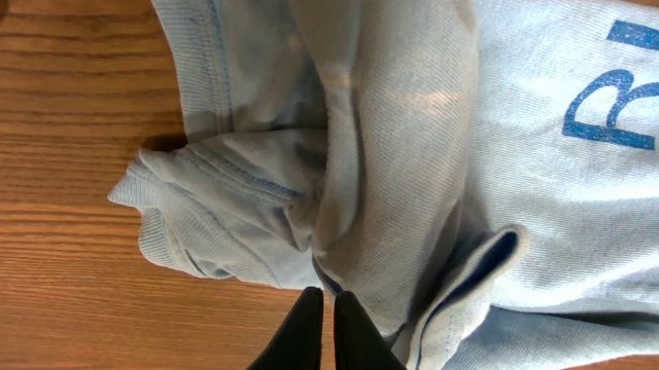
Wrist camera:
In the tool frame, the up-or-down offset from the tool line to the fabric near [351, 173] is 3 centimeters up.
The camera is separated from the fabric near [351, 173] by 10 centimeters.
